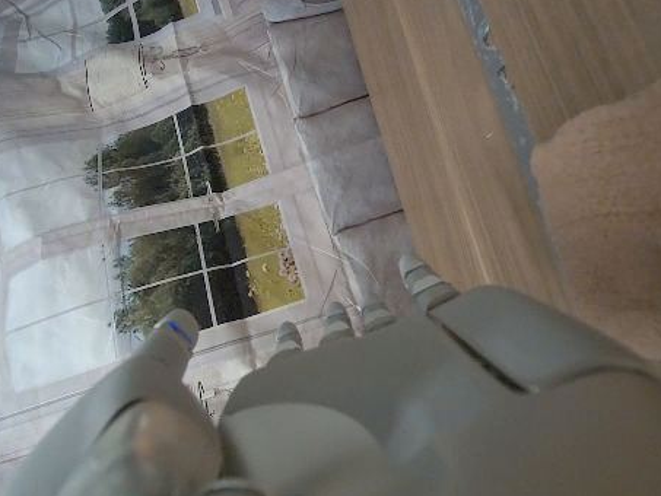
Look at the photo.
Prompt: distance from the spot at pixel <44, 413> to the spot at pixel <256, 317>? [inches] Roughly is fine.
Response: 12

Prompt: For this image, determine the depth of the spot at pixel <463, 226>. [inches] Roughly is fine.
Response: 13

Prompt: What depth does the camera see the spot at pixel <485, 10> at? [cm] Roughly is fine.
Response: 23

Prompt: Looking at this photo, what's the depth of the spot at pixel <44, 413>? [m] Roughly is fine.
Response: 0.37

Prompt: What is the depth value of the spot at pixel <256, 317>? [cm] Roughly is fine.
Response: 43

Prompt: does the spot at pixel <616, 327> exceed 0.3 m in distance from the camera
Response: No.

